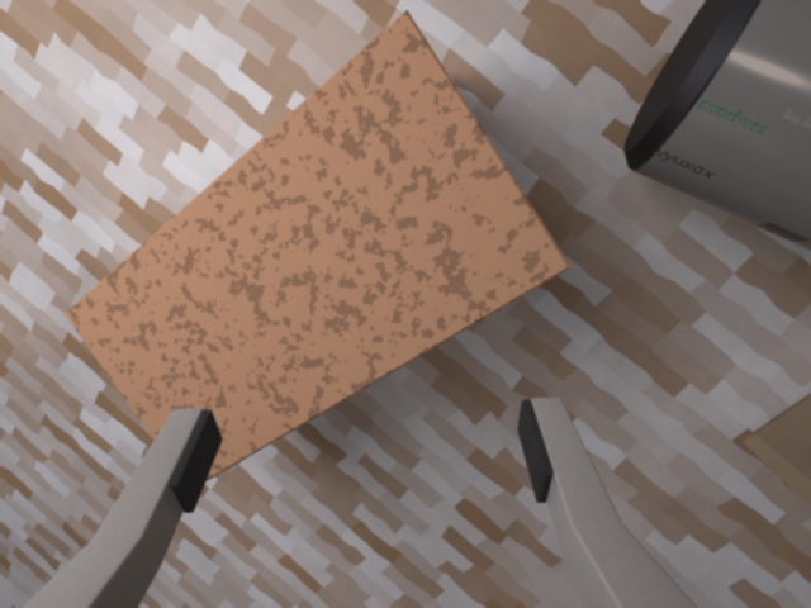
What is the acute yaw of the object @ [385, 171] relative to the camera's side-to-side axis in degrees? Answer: About 35 degrees.
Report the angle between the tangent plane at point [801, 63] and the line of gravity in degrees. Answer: About 86 degrees.
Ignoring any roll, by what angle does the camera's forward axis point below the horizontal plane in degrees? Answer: About 71 degrees.
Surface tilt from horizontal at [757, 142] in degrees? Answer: About 34 degrees.
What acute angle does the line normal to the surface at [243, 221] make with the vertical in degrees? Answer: About 0 degrees.
